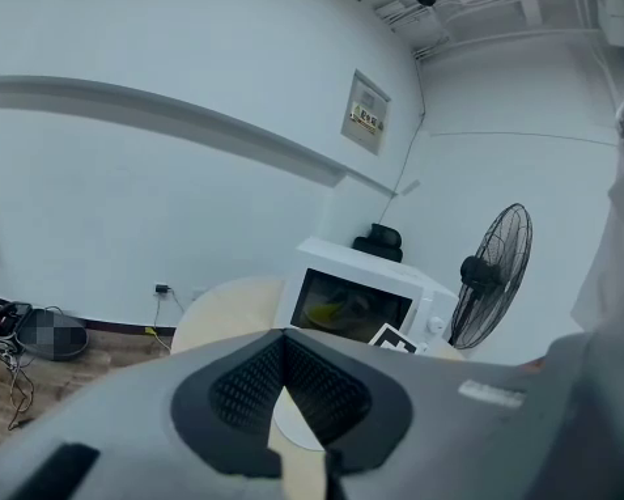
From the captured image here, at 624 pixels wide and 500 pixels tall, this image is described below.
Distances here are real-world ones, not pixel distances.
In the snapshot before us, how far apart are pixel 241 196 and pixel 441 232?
5.128 ft

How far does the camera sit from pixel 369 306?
47.8cm

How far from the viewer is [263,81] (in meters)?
0.83

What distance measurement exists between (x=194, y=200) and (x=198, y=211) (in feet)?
0.21

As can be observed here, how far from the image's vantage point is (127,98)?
0.57 meters

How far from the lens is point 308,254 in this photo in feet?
1.53

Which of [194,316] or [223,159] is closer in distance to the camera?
[194,316]

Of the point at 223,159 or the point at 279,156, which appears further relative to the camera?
the point at 279,156

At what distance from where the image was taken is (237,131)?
971 millimetres

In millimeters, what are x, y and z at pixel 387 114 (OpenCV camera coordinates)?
(676, -1116, 1434)

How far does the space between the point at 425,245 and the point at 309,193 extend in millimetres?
1084

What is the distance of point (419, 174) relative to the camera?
1.67 m

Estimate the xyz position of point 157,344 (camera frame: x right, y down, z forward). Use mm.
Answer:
(-979, 652, 992)

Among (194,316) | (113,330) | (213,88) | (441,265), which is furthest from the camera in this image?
(441,265)

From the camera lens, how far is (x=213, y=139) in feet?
3.00

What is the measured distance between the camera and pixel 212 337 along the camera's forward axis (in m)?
0.42

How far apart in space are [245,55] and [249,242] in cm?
111.5

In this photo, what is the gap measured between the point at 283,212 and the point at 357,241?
0.64 metres

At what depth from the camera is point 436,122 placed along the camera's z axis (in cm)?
151.5

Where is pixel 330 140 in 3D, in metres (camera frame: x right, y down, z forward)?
(0.136, -0.706, 1.184)

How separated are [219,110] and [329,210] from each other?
1.01 metres

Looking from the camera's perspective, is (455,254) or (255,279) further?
(455,254)

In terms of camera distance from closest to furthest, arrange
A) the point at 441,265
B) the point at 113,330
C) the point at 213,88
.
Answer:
the point at 213,88 → the point at 113,330 → the point at 441,265
